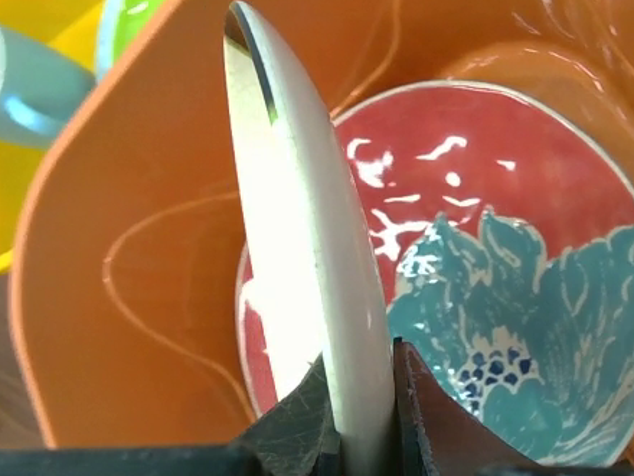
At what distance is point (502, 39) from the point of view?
0.27 metres

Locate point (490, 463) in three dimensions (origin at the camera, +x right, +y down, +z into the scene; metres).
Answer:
(0.010, 0.013, 0.032)

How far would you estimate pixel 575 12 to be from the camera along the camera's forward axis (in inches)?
8.73

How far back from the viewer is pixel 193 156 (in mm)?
284

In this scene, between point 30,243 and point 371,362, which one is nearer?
point 371,362

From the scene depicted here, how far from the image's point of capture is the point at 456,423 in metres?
0.09

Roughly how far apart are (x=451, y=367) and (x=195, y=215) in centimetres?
15.6

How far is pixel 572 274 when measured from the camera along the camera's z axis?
0.23m

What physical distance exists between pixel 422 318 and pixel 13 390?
0.46 m

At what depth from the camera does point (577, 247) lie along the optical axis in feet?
0.75

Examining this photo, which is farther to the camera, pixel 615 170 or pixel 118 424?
pixel 118 424

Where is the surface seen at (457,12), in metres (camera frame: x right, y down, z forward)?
(0.063, -0.100, 0.255)

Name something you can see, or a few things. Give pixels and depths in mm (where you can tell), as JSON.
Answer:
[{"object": "teal flower", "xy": [512, 289], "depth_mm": 250}, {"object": "orange plastic bin", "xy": [123, 261], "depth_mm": 292}, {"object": "cream plate", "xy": [303, 218]}]

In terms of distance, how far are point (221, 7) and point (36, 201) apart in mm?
114

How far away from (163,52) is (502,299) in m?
0.17

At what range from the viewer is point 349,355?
85 millimetres

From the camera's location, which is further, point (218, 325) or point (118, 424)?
point (218, 325)

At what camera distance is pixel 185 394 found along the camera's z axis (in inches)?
11.51
